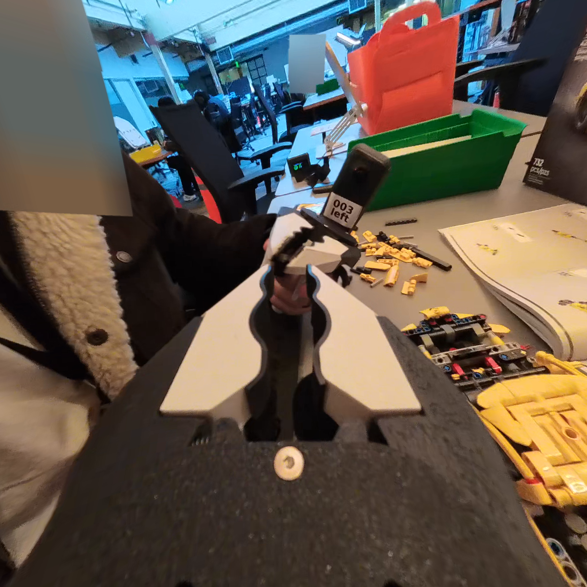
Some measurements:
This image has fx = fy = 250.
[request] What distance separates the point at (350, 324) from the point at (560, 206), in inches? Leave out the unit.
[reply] 20.0
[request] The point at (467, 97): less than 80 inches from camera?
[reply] yes
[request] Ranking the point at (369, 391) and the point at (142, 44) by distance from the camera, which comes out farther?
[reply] point at (142, 44)
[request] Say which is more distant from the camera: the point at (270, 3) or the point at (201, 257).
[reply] point at (270, 3)
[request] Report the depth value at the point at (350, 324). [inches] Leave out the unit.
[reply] 3.6
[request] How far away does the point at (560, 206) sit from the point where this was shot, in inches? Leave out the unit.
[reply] 15.0
